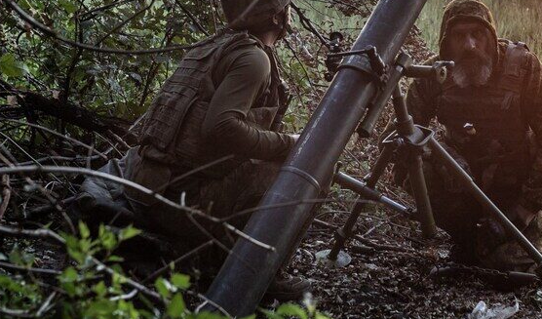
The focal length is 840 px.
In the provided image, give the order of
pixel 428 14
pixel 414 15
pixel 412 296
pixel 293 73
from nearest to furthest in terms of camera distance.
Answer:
pixel 414 15
pixel 412 296
pixel 293 73
pixel 428 14

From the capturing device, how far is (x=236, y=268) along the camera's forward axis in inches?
117

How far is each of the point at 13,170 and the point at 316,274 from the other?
3.12m

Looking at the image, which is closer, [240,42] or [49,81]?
[240,42]

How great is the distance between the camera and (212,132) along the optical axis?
3.79m

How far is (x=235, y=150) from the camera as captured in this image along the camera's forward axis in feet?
12.5

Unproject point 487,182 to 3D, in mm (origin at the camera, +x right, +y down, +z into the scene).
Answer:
(1273, 140, 4852)

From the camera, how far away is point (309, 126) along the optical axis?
3320 mm

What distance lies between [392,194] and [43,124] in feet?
7.96

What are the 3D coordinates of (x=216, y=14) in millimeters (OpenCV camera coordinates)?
(-302, -821, 4759)

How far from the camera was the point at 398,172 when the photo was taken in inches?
173

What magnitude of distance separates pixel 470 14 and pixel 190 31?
1.65m

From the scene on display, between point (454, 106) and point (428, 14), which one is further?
point (428, 14)

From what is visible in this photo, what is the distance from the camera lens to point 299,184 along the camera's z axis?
3148 mm

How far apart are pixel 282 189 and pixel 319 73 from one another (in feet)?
9.28

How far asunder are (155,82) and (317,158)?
95.2 inches

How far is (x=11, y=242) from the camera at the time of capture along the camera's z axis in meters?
3.66

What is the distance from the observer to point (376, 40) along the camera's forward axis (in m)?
3.44

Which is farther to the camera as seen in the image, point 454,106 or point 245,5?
point 454,106

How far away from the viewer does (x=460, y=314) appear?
4.20 meters

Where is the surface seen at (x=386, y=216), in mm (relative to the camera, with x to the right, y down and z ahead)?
(786, 383, 5685)

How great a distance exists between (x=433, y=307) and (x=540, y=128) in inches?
47.3

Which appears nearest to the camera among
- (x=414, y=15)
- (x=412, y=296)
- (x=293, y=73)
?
(x=414, y=15)
